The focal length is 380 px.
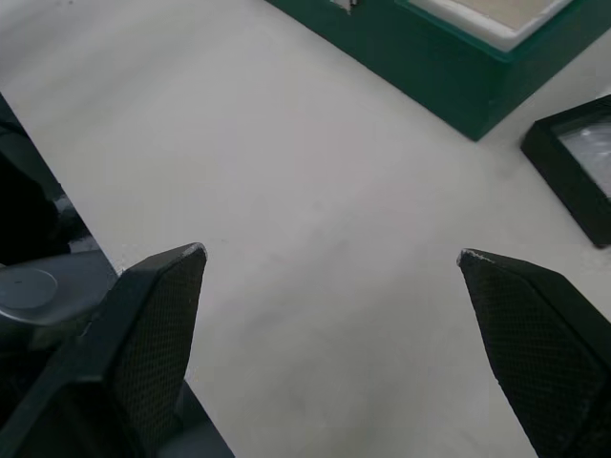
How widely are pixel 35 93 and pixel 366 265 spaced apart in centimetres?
29.1

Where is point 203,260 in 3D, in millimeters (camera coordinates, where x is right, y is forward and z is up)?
(-28, 103, -9)

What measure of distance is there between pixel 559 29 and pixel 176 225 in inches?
8.56

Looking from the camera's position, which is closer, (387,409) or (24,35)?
(387,409)

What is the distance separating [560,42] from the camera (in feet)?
0.598

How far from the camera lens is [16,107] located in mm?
286

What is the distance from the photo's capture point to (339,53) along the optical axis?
253mm

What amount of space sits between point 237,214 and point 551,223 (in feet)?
0.530

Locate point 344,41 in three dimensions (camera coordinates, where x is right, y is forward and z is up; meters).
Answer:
(0.026, 0.244, 0.123)

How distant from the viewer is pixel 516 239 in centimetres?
17.8

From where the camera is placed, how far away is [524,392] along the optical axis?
0.245 ft

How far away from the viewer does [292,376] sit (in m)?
0.169

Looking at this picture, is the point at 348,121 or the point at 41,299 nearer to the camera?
the point at 348,121

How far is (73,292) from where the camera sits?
1.229 ft

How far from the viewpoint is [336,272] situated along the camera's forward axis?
0.612ft

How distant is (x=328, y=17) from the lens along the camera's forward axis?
24.0 centimetres

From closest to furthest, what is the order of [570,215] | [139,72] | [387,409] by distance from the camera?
[387,409], [570,215], [139,72]

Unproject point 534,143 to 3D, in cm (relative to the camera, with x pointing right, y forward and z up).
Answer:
(11.7, 18.8, 4.3)

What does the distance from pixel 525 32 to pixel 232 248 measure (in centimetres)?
17.0

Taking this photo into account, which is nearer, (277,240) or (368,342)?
(368,342)

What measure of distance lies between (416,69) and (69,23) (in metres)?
0.309

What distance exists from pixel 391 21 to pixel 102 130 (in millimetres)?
203

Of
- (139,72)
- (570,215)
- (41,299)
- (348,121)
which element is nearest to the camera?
(570,215)
